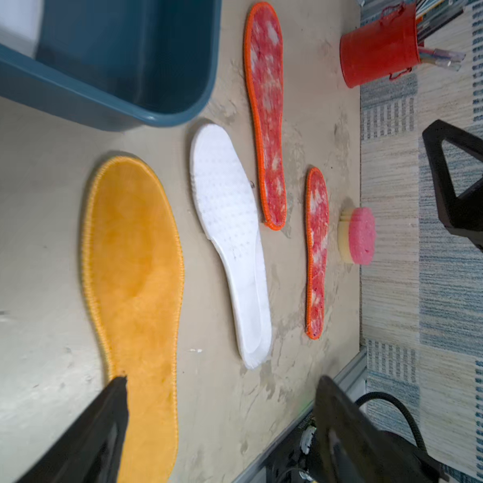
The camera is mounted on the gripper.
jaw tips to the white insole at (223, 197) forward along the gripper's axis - 19 centimeters
